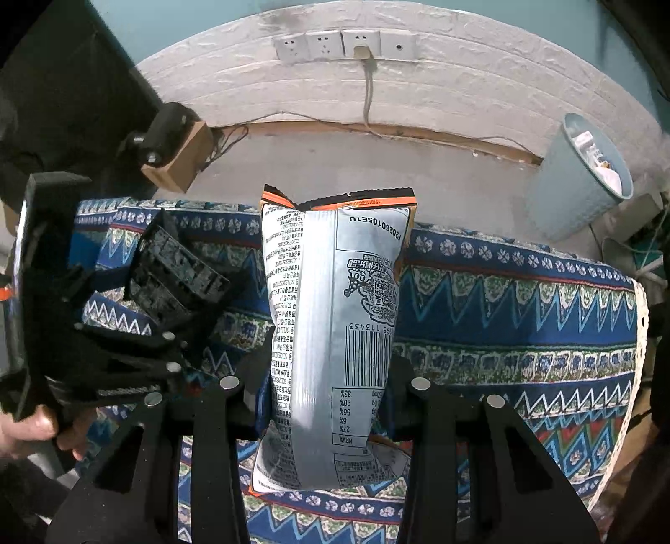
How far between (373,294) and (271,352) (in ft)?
0.148

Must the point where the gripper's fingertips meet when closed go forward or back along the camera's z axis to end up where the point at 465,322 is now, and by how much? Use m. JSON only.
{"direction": "forward", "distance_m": 0.022}

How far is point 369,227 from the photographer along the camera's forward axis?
0.100 meters

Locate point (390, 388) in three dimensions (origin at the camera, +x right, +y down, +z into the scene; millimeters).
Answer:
(23, 40, 80)

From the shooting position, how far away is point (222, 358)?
0.183m

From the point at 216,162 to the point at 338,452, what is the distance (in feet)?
2.911

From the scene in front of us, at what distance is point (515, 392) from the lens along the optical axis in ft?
0.439

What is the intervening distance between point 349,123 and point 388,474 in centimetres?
78.9

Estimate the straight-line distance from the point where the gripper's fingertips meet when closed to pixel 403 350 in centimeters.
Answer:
6.2

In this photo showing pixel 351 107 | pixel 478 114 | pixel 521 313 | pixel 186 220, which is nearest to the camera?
pixel 521 313

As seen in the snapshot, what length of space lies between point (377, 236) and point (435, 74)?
23.97 inches

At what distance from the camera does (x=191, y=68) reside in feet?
1.676

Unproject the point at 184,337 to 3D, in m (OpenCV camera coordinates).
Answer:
(-0.086, 0.041, 0.139)

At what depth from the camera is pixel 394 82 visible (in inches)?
19.56

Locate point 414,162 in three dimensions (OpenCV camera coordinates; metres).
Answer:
(0.242, -0.292, 0.623)

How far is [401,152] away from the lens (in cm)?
63.9

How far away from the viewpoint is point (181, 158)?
680mm

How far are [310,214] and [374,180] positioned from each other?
1.907 ft

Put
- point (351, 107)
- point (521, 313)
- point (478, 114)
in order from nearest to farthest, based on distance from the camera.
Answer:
point (521, 313) < point (478, 114) < point (351, 107)

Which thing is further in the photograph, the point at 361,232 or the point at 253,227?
the point at 253,227

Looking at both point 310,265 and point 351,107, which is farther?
point 351,107

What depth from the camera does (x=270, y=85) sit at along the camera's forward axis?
576 millimetres

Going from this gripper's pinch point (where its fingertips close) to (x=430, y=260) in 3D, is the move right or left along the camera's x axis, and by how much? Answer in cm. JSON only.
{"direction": "right", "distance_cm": 6.8}

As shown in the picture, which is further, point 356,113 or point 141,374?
point 356,113

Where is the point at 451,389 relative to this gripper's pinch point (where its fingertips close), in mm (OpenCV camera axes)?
(85, 44, 18)

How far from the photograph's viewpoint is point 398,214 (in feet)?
0.372

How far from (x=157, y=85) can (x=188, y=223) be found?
0.820 metres
